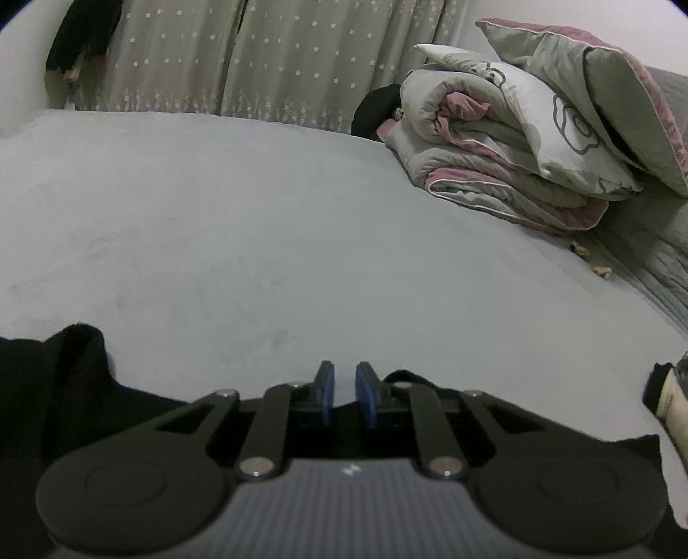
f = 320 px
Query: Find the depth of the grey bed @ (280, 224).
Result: 0.279 m
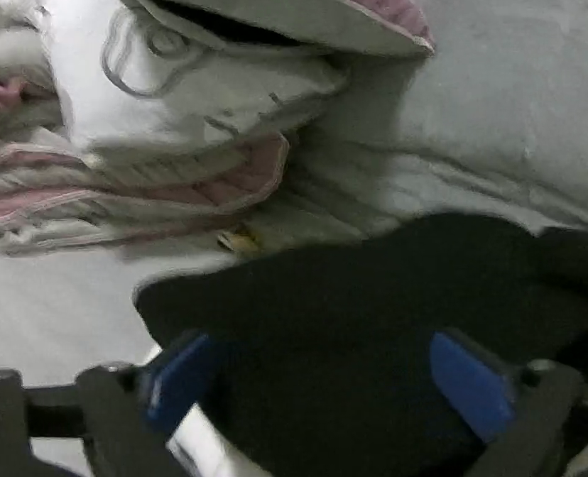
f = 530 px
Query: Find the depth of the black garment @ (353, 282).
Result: 0.188 m
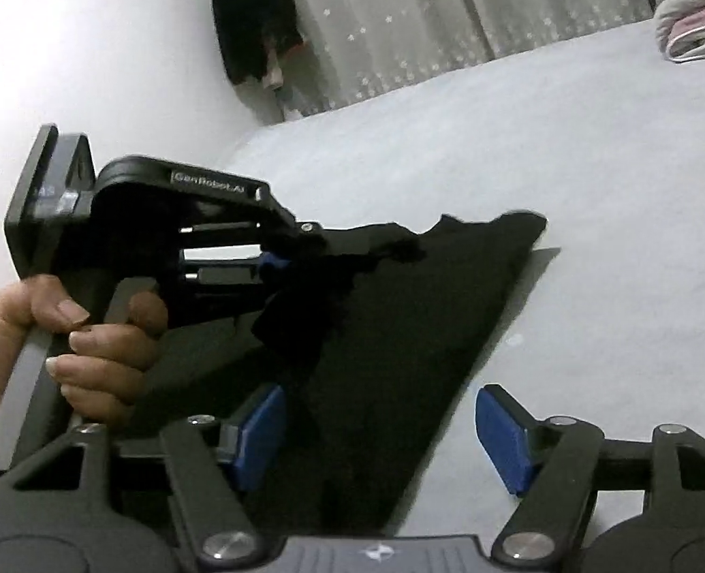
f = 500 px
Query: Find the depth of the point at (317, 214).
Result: 0.560 m
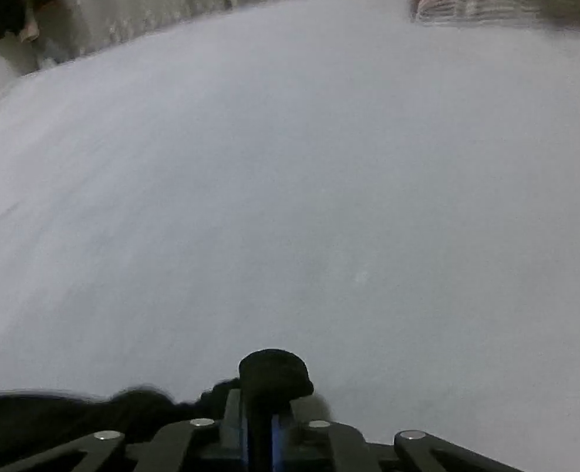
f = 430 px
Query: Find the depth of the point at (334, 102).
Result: 0.404 m
